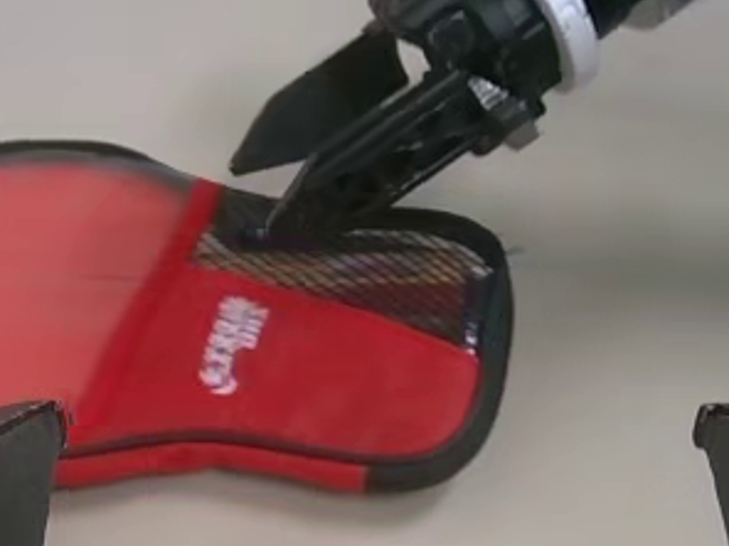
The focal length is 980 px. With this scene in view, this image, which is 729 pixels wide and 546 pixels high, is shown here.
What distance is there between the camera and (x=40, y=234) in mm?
366

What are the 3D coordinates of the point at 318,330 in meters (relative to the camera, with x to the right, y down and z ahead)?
(-0.016, 0.020, 0.316)

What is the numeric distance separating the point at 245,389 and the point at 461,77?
0.392ft

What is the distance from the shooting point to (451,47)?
0.309 metres

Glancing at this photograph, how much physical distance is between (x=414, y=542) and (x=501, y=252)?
0.121m

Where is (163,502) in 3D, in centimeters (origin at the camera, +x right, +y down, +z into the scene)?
(-6.0, 6.9, 28.1)

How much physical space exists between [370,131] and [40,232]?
13.8 centimetres

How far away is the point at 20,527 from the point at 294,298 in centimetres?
24.4

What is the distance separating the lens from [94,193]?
38.7cm

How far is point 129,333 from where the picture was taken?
0.319 metres

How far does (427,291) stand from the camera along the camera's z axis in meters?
0.336

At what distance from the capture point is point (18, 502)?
0.281ft

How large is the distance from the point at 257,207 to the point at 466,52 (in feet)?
0.352

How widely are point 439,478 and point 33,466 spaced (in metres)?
0.198

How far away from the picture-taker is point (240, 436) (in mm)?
281

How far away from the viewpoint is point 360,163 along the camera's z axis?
325 millimetres

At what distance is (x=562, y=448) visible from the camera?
0.990ft

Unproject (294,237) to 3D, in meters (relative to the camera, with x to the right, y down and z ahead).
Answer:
(-0.026, -0.012, 0.352)
